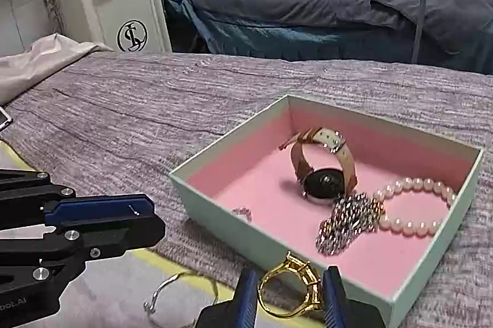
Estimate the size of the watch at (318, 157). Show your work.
Physical size ≈ 6.1 cm
Edges: (304, 131), (340, 198)
Size in the image = sqrt((340 - 304)^2 + (198 - 131)^2) = 76 px
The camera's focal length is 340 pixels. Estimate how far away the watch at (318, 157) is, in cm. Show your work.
Distance from the camera = focal length * physical size / size in the image = 340 * 6.1 / 76 = 27.3 cm
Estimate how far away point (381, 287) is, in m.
0.211
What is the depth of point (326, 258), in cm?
23.7
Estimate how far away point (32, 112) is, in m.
0.505
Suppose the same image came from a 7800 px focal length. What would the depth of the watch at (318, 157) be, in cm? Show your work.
Distance from the camera = focal length * physical size / size in the image = 7800 * 6.1 / 76 = 626.1 cm
